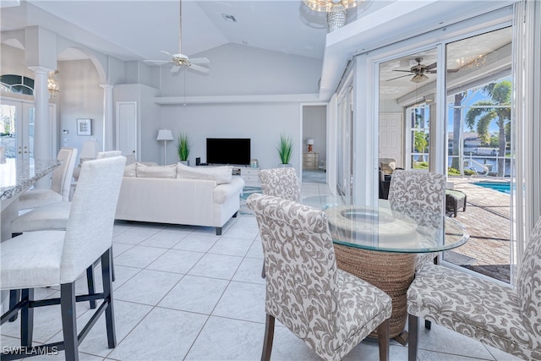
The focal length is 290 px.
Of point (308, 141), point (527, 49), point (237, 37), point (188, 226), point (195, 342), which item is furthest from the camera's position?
point (308, 141)

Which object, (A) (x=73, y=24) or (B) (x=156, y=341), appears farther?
(A) (x=73, y=24)

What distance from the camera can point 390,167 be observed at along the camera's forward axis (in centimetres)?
395

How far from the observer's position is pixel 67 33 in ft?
17.9

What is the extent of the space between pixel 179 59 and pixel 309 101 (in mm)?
3921

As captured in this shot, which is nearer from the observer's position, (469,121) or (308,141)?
(469,121)

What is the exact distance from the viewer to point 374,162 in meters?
3.86

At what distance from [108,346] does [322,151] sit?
11.5 metres

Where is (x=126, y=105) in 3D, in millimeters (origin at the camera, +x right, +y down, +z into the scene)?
(-3665, -1913, 7375)

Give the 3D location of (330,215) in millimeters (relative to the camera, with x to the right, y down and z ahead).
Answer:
(430, 250, 2092)

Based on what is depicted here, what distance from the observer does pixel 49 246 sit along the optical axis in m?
1.31

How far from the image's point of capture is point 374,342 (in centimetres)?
167

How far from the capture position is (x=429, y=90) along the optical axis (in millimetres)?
3131

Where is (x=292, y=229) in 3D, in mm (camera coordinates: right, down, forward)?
(80, 183, 1081)

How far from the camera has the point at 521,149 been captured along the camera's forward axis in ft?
6.94

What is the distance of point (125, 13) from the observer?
17.1ft

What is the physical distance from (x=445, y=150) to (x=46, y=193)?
12.2 feet

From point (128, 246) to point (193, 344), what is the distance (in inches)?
76.6

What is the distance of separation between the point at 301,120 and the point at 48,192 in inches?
249

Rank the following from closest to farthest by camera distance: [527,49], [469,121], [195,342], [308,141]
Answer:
1. [195,342]
2. [527,49]
3. [469,121]
4. [308,141]

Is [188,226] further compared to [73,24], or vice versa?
[73,24]

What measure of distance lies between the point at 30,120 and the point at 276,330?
8.24m

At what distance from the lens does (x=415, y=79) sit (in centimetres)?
342
